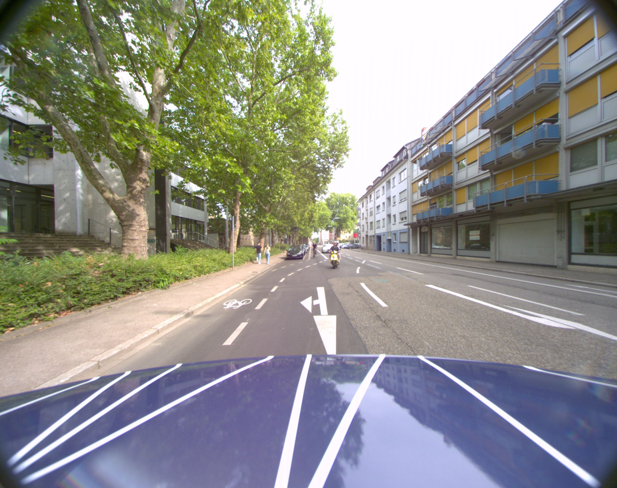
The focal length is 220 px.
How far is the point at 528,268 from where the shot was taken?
40.8 ft

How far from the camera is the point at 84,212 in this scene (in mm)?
13582

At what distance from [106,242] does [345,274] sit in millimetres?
15460

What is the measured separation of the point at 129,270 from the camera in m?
5.80

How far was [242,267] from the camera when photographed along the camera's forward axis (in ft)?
49.4

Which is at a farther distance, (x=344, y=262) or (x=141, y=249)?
(x=344, y=262)

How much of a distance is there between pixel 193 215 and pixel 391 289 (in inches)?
1293

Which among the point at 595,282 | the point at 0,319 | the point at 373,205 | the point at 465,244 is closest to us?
the point at 0,319

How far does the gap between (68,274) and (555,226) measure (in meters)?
19.1

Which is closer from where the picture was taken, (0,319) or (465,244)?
(0,319)

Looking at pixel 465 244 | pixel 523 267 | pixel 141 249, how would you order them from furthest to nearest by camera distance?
1. pixel 465 244
2. pixel 523 267
3. pixel 141 249

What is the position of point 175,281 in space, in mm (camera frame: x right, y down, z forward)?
(-4853, 1255, 7815)

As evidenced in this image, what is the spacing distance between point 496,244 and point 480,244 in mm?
9509

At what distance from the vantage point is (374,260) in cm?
2015

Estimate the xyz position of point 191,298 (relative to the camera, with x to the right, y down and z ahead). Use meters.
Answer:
(-3.68, 1.61, 6.75)

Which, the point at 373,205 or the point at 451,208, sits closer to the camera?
the point at 451,208

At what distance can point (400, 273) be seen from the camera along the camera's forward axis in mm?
11467

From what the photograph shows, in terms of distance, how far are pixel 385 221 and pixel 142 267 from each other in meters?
35.3

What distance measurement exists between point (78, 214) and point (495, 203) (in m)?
25.0

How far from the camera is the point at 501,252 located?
14433 mm

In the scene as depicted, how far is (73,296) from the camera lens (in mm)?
4559

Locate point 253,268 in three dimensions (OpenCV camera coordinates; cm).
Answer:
(-380, 151, 1468)

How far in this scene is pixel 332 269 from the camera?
13.6 m
